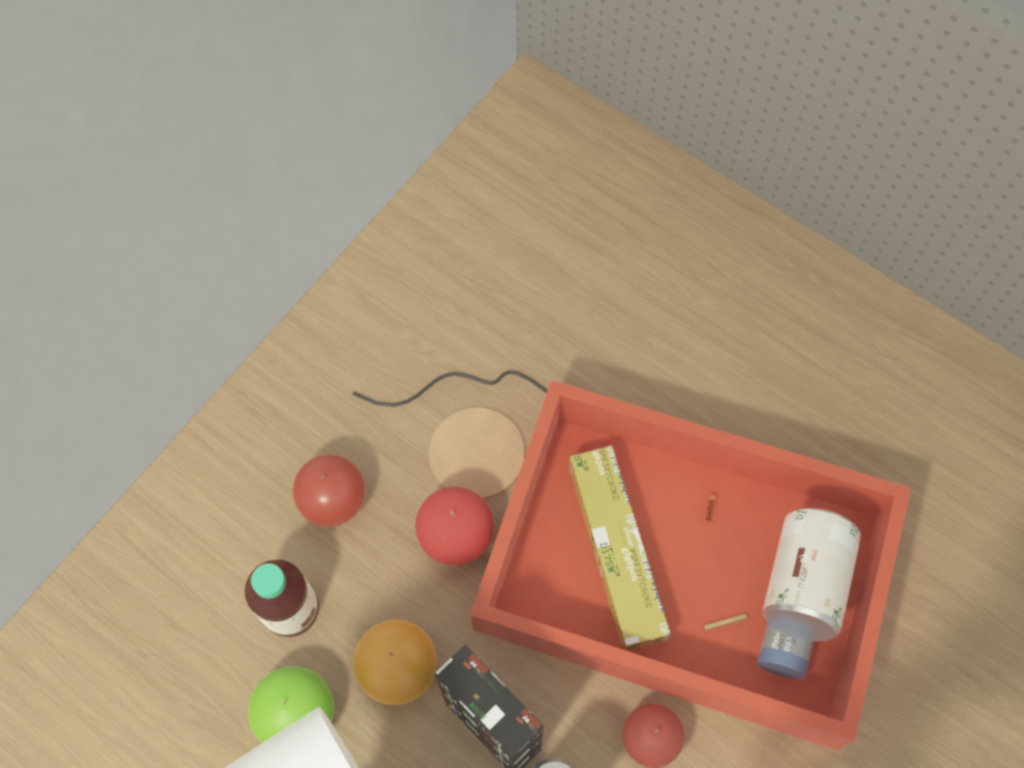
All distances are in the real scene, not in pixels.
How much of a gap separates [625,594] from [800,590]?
0.594 feet

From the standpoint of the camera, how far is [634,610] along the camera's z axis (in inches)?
49.82

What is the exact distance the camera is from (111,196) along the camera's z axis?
254.6 cm

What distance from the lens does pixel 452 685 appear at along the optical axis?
3.607ft

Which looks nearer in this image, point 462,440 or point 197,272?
point 462,440

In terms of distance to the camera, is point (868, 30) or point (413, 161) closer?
point (868, 30)

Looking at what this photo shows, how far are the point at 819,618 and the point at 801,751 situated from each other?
166 millimetres

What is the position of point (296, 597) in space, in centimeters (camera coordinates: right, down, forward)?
(-20.7, 20.5, 121.7)

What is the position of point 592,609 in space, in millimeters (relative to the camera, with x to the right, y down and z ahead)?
(83, 232, 1303)

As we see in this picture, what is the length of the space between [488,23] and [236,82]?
54.7 cm

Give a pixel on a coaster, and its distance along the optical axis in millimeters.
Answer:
(477, 451), 1368 millimeters

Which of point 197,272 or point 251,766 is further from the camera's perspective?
point 197,272

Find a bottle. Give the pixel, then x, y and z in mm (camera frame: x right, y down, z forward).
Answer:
(281,598), at (-220, 204, 1205)

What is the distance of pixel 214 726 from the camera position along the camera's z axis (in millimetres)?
1264

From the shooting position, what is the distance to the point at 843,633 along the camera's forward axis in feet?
4.235

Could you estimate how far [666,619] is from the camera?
129.8 cm

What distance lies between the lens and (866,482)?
1277mm

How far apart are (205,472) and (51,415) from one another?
3.718ft

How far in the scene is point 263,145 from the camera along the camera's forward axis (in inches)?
101.92
